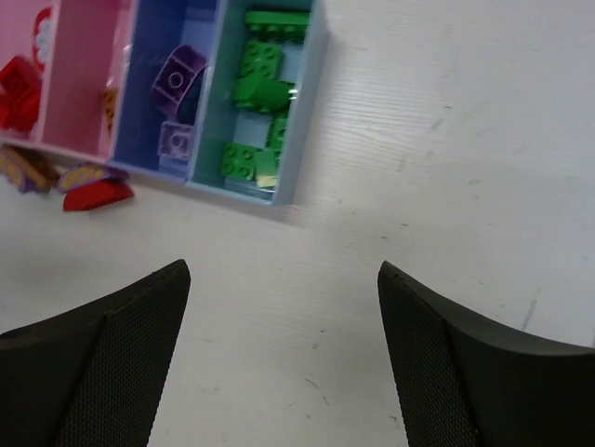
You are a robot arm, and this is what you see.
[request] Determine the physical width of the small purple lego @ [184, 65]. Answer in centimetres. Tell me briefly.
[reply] The physical width of the small purple lego @ [184, 65] comes out to 3.1 centimetres.
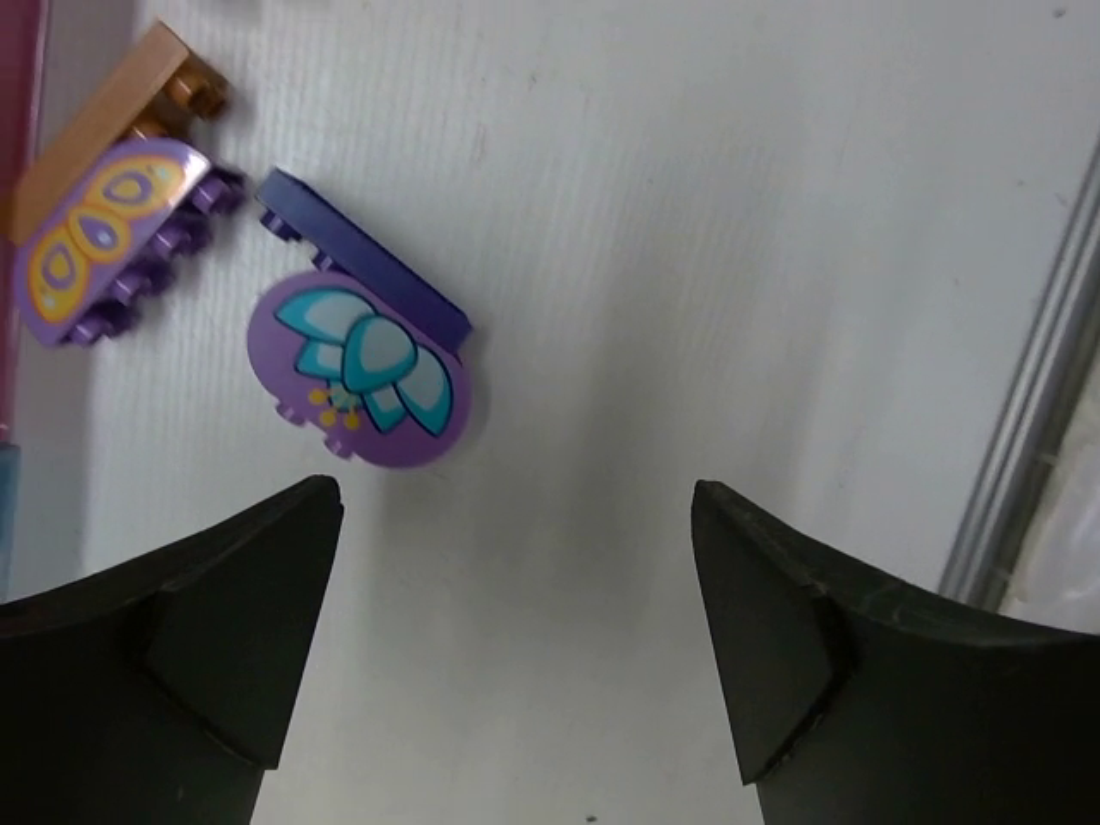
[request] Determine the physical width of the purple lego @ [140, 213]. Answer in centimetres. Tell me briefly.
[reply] The physical width of the purple lego @ [140, 213] comes out to 3.2 centimetres.
